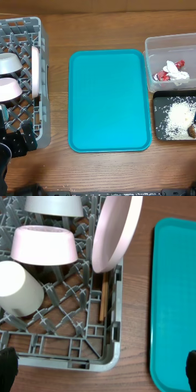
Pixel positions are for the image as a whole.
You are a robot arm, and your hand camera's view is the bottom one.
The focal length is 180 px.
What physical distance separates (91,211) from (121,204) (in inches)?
2.96

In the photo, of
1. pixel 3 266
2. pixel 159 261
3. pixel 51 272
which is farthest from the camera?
pixel 159 261

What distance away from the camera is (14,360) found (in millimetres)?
93

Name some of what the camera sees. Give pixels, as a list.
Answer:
- rack (65, 360)

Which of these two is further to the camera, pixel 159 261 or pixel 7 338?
pixel 159 261

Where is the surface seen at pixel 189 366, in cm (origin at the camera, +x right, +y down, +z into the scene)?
(4.9, 3.9, 9.2)

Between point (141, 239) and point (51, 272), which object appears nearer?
point (51, 272)

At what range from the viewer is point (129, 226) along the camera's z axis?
0.770ft

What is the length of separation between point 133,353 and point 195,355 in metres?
0.272

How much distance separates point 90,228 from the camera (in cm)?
35.8

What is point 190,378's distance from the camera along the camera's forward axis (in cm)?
9.1

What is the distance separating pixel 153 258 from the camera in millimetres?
403

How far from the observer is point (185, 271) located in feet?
1.359

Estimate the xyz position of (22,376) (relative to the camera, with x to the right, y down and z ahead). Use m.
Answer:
(-0.135, 0.147, 0.317)

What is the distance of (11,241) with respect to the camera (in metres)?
0.374

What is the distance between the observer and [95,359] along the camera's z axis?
1.052 feet

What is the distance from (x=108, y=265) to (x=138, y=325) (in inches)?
6.11

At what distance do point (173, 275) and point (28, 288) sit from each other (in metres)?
0.315
